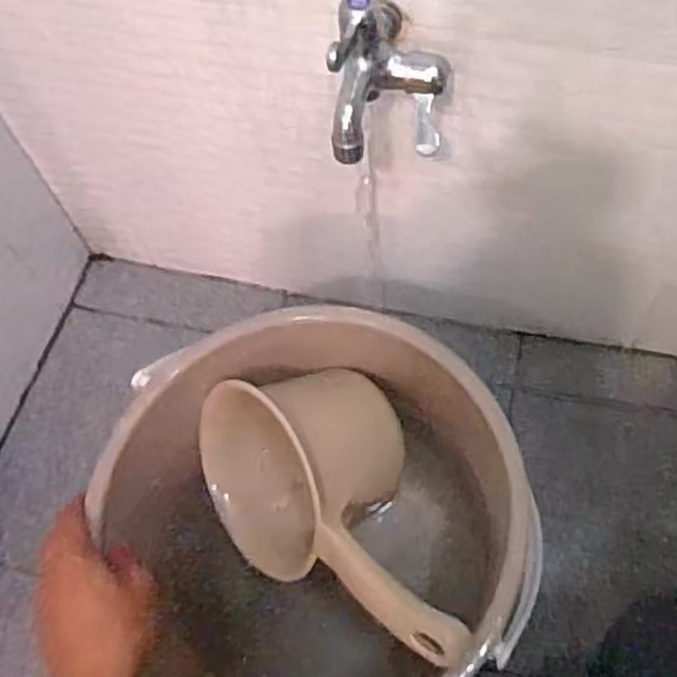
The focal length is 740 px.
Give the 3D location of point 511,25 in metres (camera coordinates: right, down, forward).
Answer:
(0.122, -0.222, 0.501)

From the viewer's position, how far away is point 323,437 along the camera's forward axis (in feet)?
1.830

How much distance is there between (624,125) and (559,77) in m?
0.066

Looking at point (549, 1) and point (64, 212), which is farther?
point (64, 212)

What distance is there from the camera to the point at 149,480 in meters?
0.559

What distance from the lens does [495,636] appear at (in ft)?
1.556

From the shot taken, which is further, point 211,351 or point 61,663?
point 211,351

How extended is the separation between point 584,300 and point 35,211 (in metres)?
0.591

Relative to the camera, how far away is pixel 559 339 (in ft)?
2.776

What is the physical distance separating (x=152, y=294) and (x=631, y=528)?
60.0cm

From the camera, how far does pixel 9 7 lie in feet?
2.068

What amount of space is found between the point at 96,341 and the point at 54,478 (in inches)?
6.05

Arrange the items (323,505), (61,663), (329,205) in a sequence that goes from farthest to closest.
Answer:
(329,205) > (323,505) > (61,663)

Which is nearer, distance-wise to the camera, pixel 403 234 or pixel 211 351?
pixel 211 351

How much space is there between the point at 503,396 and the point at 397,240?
224 mm

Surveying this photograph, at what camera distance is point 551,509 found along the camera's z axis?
2.600 ft

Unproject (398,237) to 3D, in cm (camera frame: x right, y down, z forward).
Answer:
(6.2, -10.3, 74.4)

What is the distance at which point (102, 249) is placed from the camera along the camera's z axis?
917 millimetres

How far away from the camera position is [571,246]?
2.286 feet

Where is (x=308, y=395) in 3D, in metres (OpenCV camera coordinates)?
(-0.021, 0.041, 0.567)

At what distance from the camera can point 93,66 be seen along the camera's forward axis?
2.205 ft

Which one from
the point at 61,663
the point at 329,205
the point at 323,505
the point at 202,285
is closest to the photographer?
the point at 61,663

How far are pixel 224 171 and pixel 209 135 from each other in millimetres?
47
